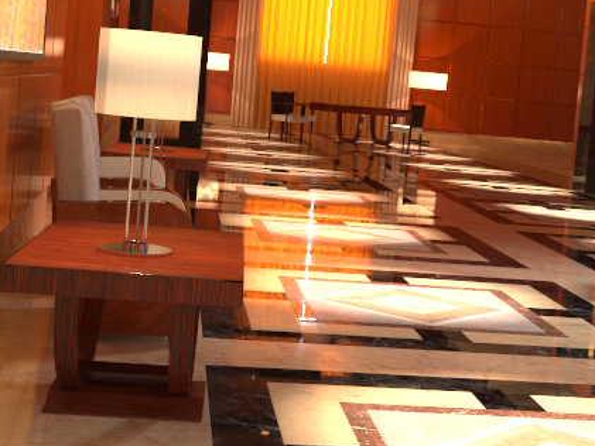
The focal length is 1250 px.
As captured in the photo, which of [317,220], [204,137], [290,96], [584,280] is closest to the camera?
[584,280]

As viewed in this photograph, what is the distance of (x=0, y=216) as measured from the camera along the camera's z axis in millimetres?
6202

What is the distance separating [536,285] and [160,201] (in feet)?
10.8

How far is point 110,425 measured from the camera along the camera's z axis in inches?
161

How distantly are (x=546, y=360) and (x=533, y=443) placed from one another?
54.9 inches

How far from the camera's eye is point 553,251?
9585 millimetres

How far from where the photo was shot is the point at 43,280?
380 cm

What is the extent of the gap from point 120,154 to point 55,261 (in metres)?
4.90

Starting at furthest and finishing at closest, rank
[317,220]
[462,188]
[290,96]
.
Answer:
[290,96] > [462,188] > [317,220]

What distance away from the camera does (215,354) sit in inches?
205

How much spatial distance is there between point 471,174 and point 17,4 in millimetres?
12706

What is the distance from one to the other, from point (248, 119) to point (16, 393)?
74.1 ft

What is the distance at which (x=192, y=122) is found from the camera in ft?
50.4

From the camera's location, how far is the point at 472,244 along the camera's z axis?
961 cm

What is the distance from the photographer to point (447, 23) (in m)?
27.1

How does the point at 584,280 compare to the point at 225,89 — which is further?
the point at 225,89

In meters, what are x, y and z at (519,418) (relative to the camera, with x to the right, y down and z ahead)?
(0.81, 0.71, 4.57)

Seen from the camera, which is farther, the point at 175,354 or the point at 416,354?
the point at 416,354

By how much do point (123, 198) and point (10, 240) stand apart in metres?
1.54

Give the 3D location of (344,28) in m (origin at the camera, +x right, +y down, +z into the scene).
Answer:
(1.01, -4.20, 26.90)

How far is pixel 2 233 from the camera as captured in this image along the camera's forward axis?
670cm

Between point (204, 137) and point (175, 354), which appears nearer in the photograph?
point (175, 354)

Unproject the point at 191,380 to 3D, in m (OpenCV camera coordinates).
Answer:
(-0.36, 0.54, 4.40)
